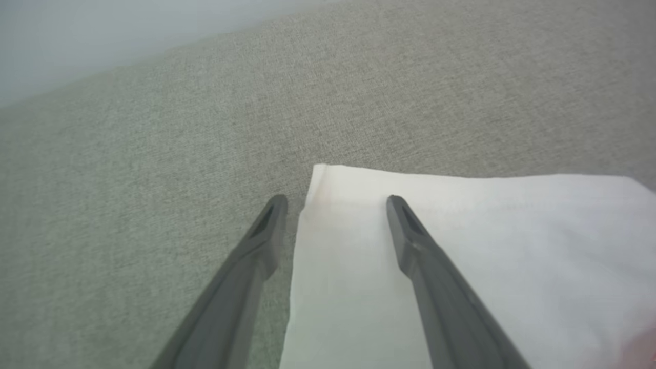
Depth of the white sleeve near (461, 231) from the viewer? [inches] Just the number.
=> 4.0
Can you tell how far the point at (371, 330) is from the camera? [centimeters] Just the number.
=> 9.3
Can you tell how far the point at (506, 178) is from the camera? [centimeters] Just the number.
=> 11.3
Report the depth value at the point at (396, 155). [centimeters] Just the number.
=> 12.5
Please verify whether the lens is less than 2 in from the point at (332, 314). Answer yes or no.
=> no
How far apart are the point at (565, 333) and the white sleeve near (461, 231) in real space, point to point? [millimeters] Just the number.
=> 47
